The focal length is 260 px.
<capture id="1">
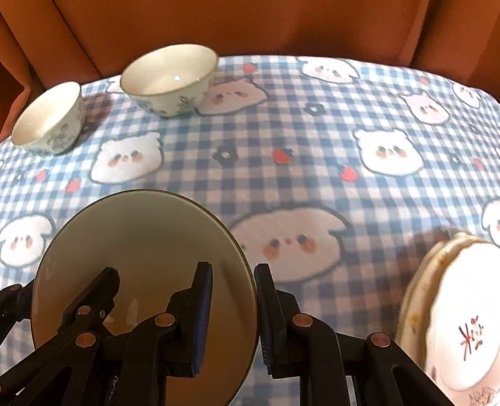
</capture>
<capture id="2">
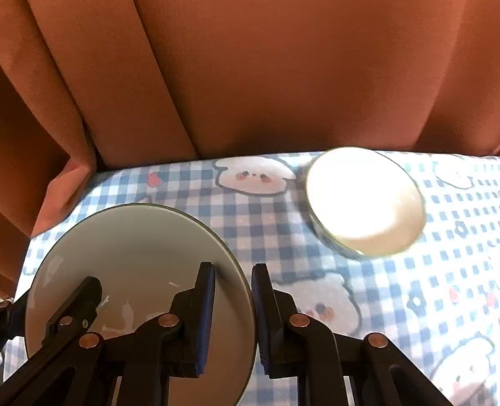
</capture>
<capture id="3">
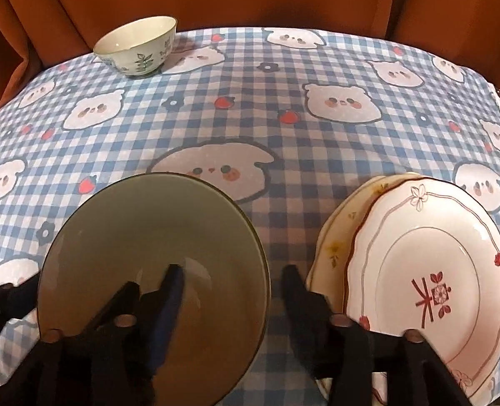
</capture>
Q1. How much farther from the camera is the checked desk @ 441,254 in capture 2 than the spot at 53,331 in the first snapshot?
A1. 15.5 cm

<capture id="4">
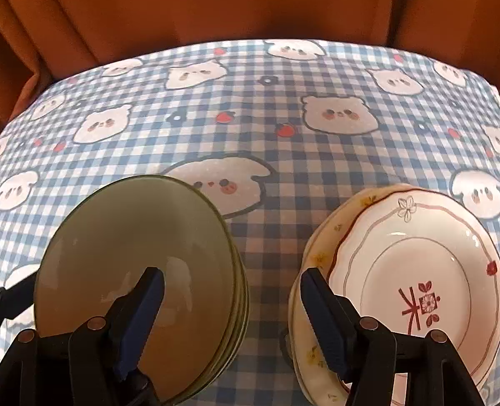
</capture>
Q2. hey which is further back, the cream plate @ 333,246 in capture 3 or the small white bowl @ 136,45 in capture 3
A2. the small white bowl

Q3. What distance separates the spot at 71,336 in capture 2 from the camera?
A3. 7.9 cm

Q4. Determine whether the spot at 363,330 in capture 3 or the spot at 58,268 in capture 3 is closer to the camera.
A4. the spot at 363,330 in capture 3

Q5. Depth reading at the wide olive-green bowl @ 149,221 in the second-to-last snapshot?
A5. 13.5 cm

